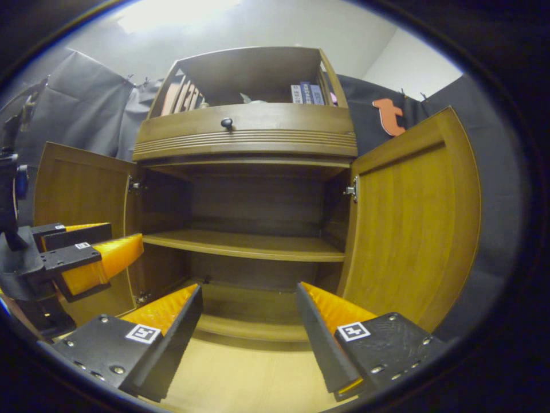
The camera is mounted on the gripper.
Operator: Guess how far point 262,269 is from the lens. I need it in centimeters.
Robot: About 77.2 cm.
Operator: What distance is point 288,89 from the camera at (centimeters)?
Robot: About 75.4 cm.
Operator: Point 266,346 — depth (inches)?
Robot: About 16.7 in.
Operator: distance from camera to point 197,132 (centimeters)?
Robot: About 37.2 cm.
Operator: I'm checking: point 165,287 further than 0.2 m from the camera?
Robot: Yes.
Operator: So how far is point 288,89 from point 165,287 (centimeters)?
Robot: About 116.1 cm.
